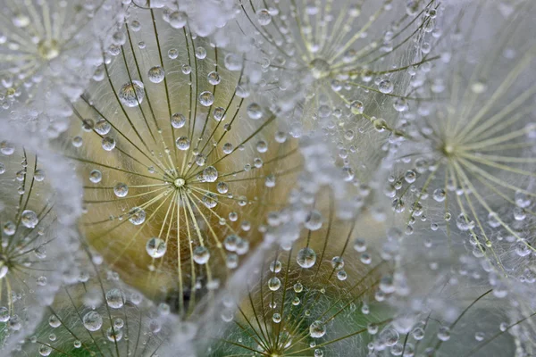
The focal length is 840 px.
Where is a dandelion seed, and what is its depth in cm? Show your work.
Position in the image: (173, 160)
Endpoints: (152, 2), (189, 312)
Apparent span = sqrt((189 - 152)**2 + (312 - 2)**2) = 312 px
Real span ~ 2.7 cm
Distance = focal length * real span / apparent span = 840 * 2.7 / 312 = 7.3 cm
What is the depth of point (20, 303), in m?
0.072
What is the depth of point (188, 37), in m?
0.075
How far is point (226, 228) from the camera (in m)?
0.070
